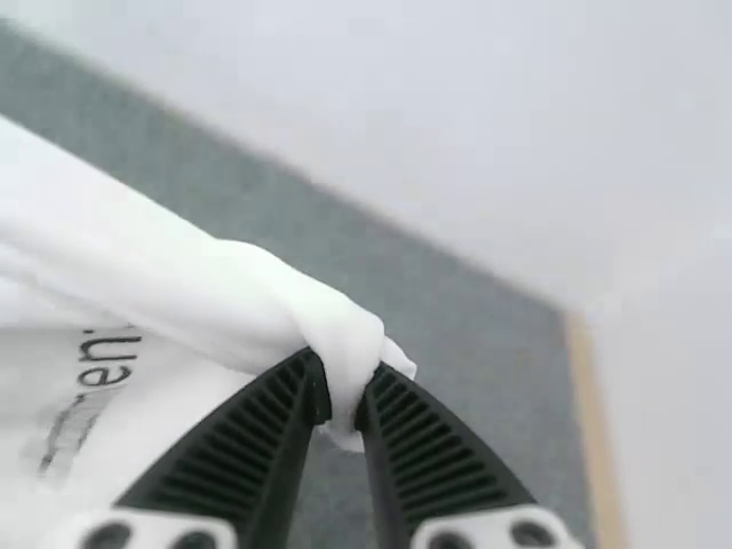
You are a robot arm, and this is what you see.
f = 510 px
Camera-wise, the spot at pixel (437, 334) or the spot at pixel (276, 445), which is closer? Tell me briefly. It's the spot at pixel (276, 445).
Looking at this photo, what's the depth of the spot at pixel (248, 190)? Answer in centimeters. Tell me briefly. I'd say 49.6 cm.
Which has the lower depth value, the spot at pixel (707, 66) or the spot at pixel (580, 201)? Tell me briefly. The spot at pixel (707, 66) sits closer.
